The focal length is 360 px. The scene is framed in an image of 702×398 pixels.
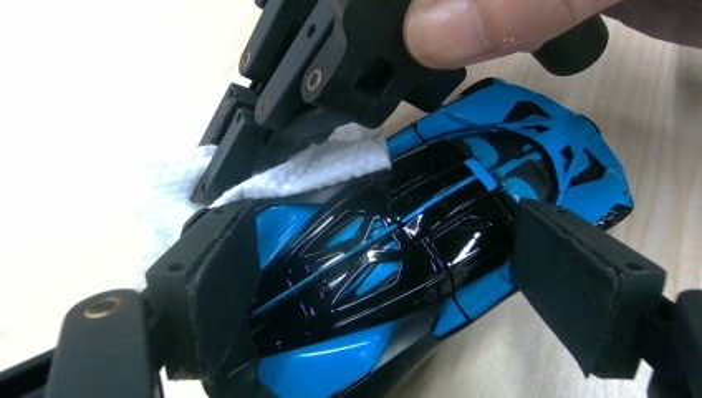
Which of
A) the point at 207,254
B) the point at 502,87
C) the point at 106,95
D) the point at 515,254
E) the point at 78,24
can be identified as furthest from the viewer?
the point at 78,24

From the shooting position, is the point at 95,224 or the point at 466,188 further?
the point at 95,224

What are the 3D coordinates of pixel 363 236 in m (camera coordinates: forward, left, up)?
(0.099, -0.003, -0.010)

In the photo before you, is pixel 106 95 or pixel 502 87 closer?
pixel 502 87

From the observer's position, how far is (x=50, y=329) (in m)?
0.120

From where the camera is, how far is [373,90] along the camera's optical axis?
8.3cm

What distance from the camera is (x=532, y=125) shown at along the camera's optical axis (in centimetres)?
12.7

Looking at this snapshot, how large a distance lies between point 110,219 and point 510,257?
141 mm

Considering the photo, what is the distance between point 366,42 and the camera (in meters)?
0.073

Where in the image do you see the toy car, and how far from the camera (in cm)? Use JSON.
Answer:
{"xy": [431, 241], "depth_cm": 9.7}

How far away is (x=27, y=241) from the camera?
0.438 ft

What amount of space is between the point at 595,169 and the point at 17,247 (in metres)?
0.208

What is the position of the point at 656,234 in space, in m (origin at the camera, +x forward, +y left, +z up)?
(0.131, -0.113, -0.013)

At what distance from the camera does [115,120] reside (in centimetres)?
15.8

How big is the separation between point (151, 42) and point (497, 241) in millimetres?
185

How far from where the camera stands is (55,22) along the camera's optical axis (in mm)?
186

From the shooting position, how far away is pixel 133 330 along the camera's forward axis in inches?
1.94

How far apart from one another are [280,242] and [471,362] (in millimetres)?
71
